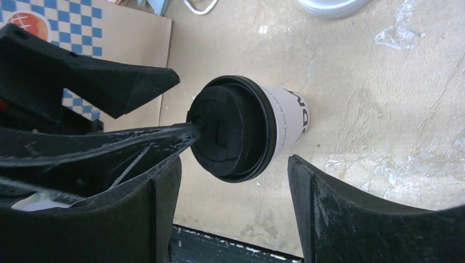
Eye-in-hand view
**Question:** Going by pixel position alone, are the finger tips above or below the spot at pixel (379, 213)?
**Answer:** above

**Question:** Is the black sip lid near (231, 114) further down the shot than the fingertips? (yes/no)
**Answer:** no

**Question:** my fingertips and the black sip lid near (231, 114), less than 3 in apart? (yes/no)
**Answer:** yes

